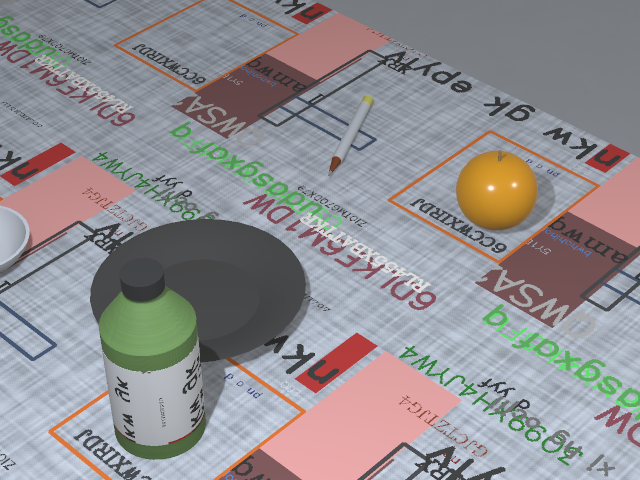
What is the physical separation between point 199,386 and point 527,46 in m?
2.187

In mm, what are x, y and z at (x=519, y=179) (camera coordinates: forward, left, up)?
(1188, -167, 51)

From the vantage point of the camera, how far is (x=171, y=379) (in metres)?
0.985

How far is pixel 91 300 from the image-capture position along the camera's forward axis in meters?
1.139

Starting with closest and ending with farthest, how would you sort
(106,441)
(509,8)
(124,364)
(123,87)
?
(124,364) → (106,441) → (123,87) → (509,8)

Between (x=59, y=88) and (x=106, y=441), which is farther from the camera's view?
(x=59, y=88)

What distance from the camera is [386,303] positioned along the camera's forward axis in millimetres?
1158

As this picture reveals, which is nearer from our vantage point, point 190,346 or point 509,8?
point 190,346

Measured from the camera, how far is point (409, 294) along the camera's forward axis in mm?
1166

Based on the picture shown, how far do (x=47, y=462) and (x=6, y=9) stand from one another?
2.138 feet

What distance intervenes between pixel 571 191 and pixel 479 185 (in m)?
0.120

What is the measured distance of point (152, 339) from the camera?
3.164ft

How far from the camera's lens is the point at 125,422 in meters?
1.016

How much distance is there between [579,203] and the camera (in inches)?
49.38

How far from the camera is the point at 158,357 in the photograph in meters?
0.968

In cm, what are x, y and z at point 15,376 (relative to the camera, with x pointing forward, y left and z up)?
(109.9, 23.5, -10.5)

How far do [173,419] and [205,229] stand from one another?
0.242 metres
